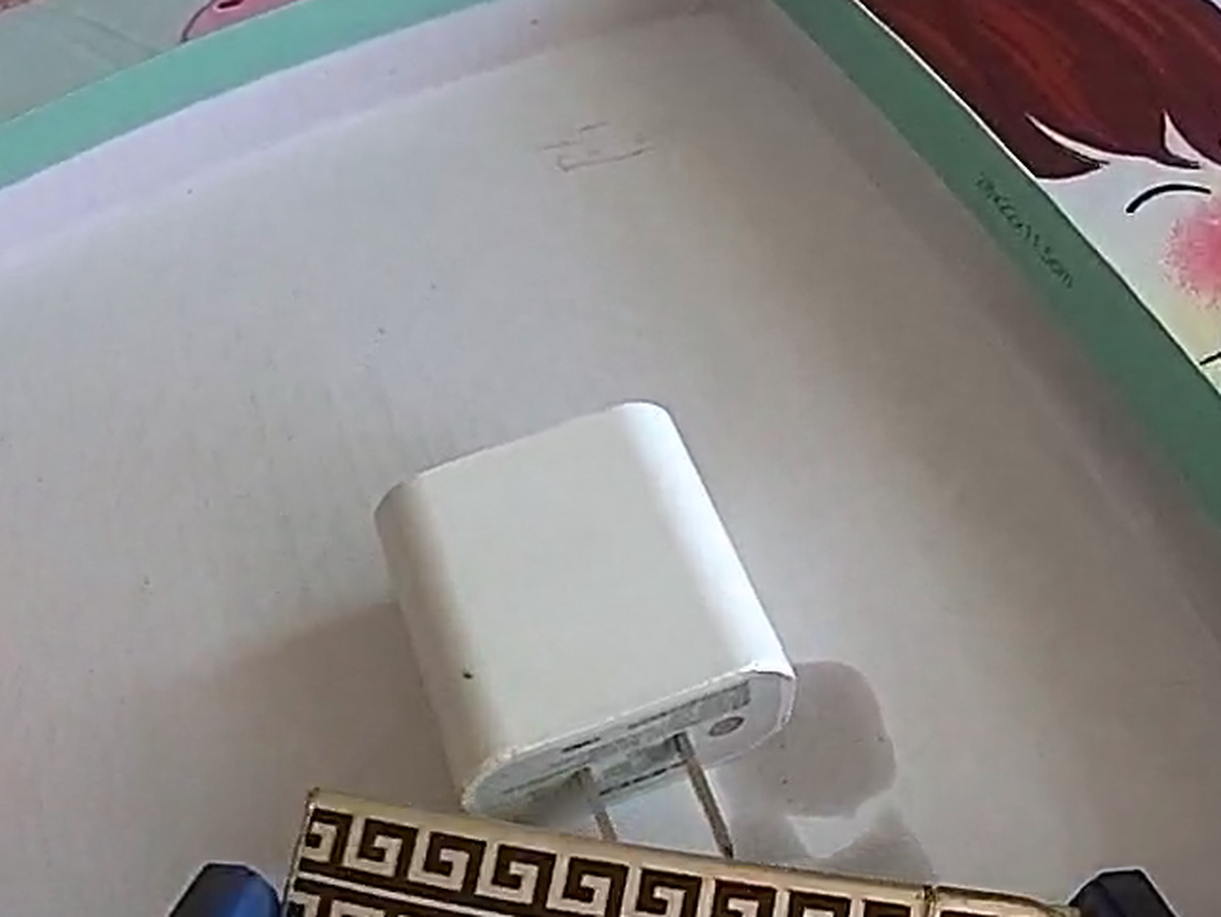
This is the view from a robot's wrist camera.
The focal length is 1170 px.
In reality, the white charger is 4.0 centimetres wide.
